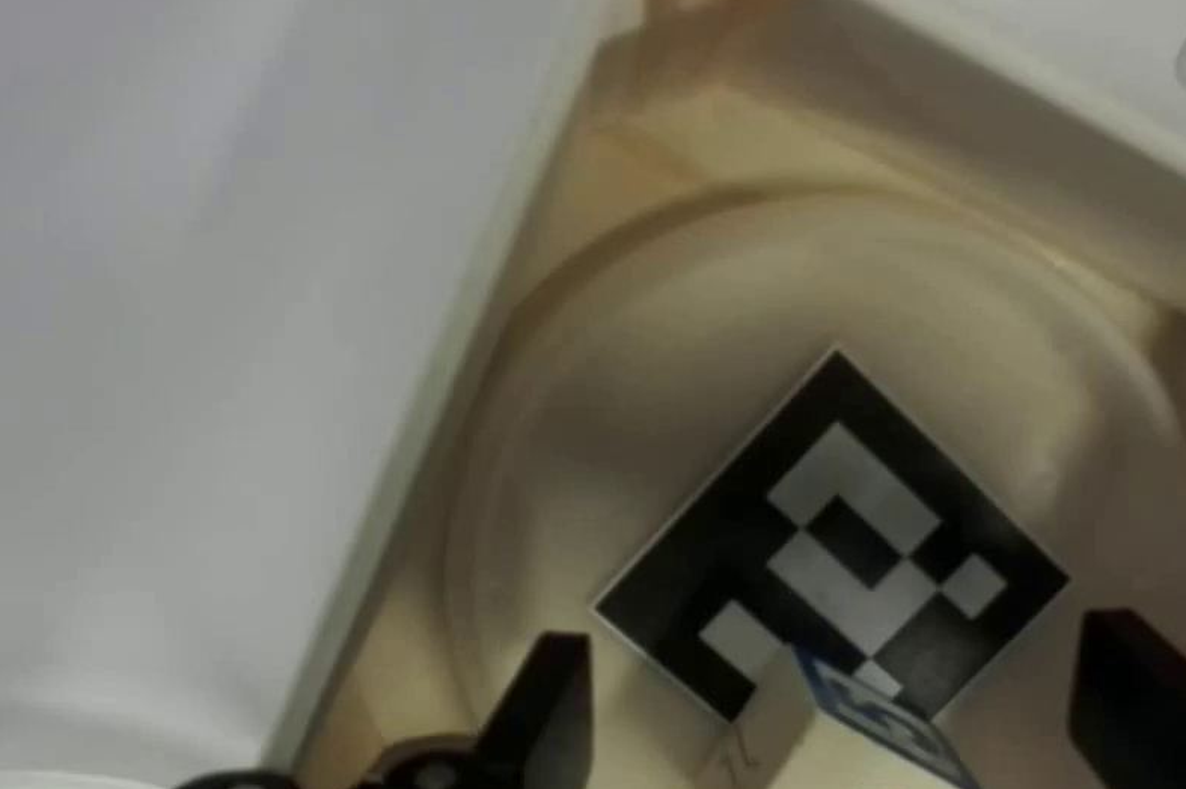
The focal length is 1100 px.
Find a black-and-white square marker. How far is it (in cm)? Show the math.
Location: (840, 550)
Edge pixels: (717, 711), (952, 464)
Apparent size = √((952 - 717)² + (711 - 464)²) = 341 px
Physical size ≈ 5.2 cm
Depth = focal length × physical size / apparent size = 1100 × 5.2 / 341 = 16.8 cm
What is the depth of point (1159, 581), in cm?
17.3
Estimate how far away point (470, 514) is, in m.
0.164
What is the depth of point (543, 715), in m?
0.128
